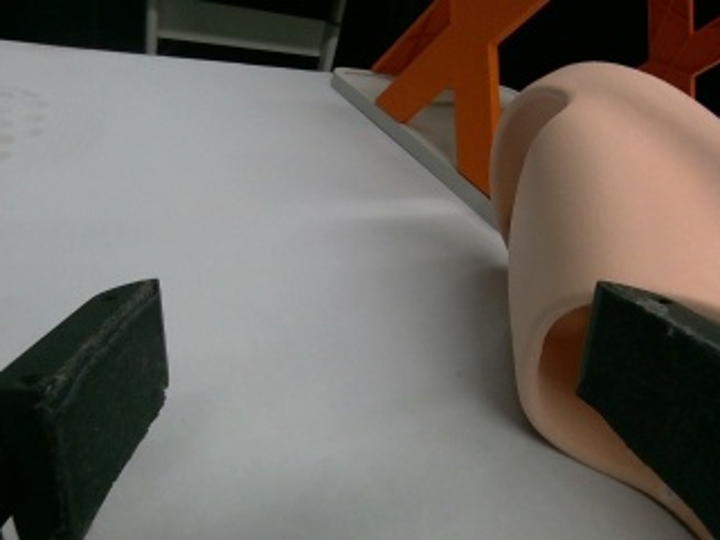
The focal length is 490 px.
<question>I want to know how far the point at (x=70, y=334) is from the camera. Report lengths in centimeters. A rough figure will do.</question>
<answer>About 7 centimeters.</answer>
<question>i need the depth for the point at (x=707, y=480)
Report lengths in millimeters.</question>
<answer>Looks like 74 millimeters.</answer>
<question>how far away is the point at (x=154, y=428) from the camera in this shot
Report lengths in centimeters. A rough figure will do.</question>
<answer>I'd estimate 14 centimeters.</answer>
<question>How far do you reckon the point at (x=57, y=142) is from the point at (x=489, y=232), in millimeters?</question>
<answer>My estimate is 241 millimeters.</answer>
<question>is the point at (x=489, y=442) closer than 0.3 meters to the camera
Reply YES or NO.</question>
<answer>YES</answer>
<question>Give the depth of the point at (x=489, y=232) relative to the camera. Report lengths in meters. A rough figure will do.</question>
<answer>Roughly 0.29 meters.</answer>
